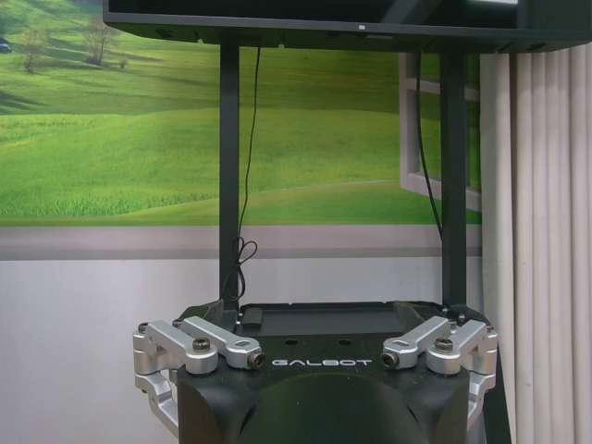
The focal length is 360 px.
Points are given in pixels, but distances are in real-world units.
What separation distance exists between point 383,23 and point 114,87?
2.242 feet

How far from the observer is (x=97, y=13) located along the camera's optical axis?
94.0 centimetres

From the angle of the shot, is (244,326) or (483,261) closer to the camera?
(244,326)

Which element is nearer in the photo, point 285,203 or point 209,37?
point 209,37

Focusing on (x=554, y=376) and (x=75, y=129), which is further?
(x=75, y=129)

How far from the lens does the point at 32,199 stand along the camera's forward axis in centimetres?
92.9

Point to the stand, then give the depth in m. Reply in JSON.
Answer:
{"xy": [325, 319], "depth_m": 0.783}

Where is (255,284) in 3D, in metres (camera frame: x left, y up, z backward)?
(0.091, -0.157, -0.950)

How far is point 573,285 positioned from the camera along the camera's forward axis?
32.65 inches

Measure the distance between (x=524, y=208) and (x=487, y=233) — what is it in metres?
0.105

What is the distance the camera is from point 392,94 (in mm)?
964

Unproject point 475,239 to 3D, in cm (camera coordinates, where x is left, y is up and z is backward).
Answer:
(-49.7, -3.9, -96.7)

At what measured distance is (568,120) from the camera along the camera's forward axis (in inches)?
33.09

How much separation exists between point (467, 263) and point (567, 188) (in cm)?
28.7

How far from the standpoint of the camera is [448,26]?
0.716 m

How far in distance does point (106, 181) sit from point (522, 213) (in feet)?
3.353

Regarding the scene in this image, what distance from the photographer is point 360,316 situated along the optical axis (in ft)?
2.626

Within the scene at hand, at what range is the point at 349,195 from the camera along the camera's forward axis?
957 millimetres
